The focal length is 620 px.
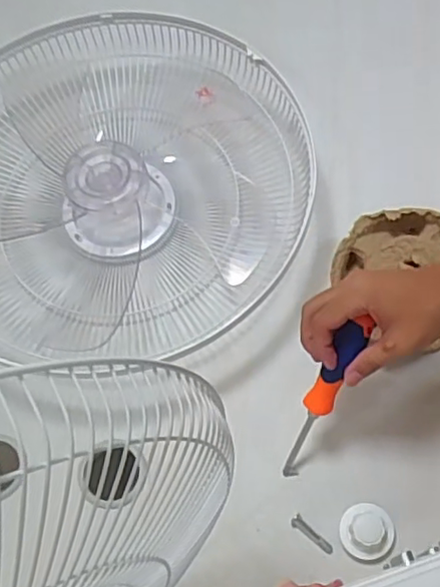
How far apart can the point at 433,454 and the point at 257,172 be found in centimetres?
37.3

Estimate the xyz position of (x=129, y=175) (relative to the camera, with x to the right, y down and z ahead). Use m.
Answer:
(-0.097, -0.127, 0.711)

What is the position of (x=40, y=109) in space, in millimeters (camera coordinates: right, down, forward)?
(-217, -222, 812)

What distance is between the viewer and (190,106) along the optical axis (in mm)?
782

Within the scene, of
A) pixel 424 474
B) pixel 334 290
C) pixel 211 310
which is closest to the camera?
pixel 334 290

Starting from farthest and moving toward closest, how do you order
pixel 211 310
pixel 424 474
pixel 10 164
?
pixel 10 164, pixel 211 310, pixel 424 474

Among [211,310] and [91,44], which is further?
[91,44]

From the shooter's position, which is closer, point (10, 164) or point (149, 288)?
point (149, 288)

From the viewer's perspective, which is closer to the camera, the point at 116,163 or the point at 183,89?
the point at 116,163

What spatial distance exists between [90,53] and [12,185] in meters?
0.188

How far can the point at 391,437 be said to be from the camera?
2.001 ft

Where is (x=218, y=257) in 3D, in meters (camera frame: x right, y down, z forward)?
(0.000, -0.038, 0.703)

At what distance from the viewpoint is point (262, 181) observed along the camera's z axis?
28.91 inches

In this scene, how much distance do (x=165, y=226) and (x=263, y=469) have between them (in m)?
0.299

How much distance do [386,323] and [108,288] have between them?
0.332 metres

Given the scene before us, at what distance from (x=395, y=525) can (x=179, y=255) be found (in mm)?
369

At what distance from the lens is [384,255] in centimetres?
65.1

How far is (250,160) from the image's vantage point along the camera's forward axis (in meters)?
0.752

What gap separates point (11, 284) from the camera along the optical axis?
70.3 centimetres

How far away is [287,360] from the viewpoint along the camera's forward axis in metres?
0.659

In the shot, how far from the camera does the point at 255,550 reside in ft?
1.883

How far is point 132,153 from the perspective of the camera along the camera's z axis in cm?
72.5

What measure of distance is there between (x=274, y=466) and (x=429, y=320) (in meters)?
0.220
